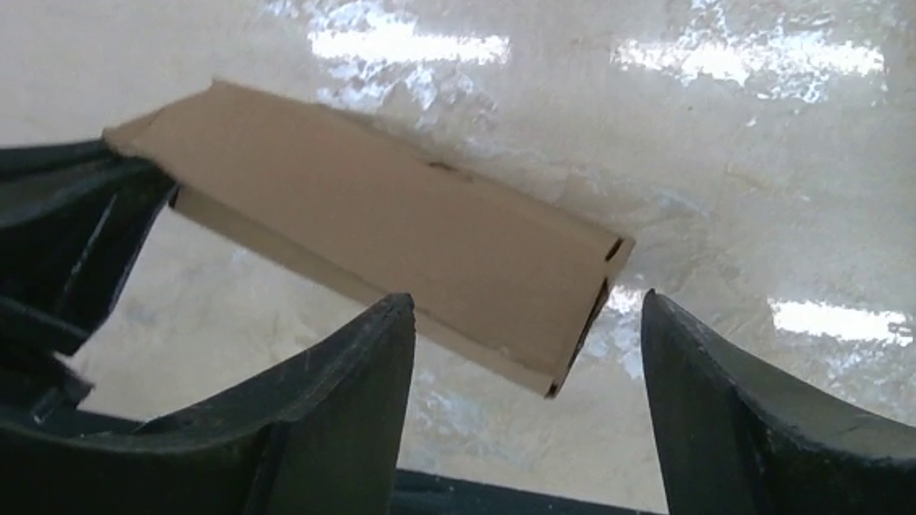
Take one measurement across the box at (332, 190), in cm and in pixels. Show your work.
Real size ≈ 18.0 cm
Edge pixels: (164, 107), (591, 320)
Size in pixels = √((591 - 164)² + (320 - 107)²) = 477 px
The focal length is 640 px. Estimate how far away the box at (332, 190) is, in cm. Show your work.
Depth = focal length · real size / size in pixels = 640 · 18.0 / 477 = 24.2 cm
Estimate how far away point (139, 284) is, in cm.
38.6
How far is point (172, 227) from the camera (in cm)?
37.4
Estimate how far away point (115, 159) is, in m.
0.225
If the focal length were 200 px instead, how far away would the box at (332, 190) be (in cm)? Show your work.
Depth = focal length · real size / size in pixels = 200 · 18.0 / 477 = 7.5 cm
